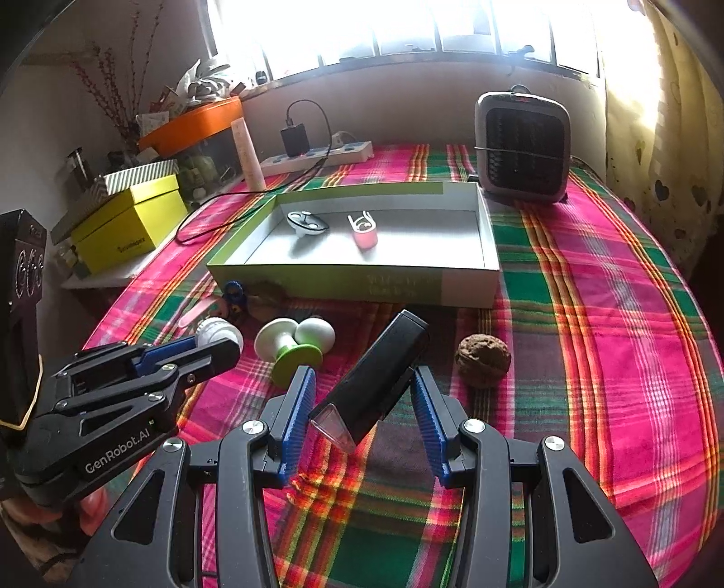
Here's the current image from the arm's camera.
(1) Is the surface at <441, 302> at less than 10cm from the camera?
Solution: No.
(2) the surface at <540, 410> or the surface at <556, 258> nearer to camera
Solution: surface at <540, 410>
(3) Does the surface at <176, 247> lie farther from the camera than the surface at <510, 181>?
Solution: Yes.
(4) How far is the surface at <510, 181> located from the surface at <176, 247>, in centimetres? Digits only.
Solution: 48.8
